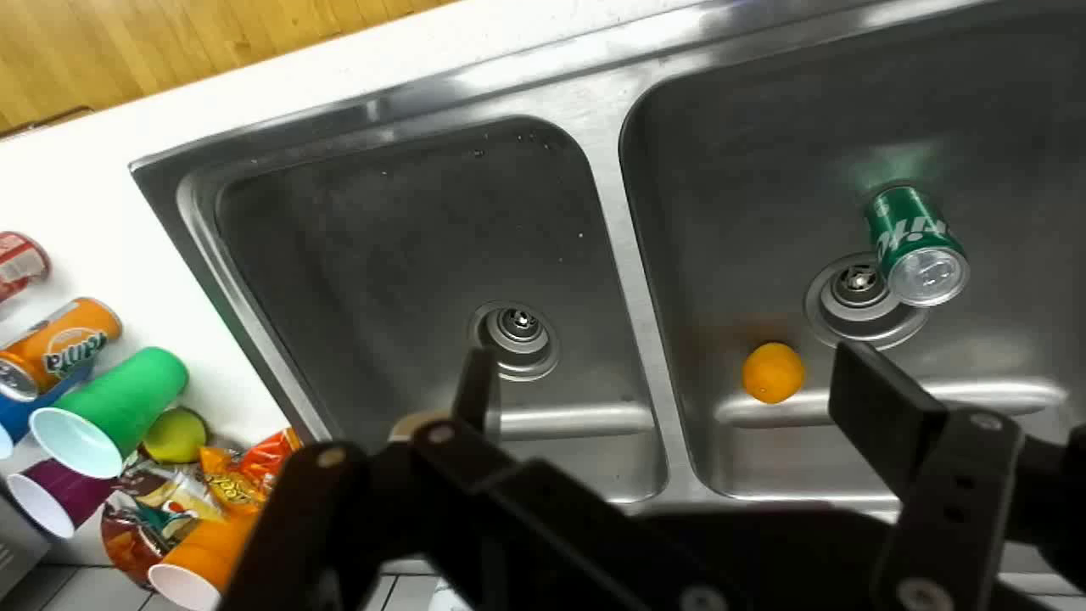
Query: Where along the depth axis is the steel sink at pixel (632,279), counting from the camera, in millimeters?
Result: The camera is 497 mm from the steel sink at pixel (632,279).
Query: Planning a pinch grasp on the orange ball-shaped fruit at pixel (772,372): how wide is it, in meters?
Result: About 0.059 m across.
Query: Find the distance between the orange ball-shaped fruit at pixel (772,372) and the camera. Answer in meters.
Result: Roughly 0.613 m from the viewpoint.
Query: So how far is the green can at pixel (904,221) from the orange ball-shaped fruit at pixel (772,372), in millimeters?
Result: I'd say 194 mm.
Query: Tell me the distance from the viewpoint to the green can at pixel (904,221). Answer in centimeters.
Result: About 48.2 cm.
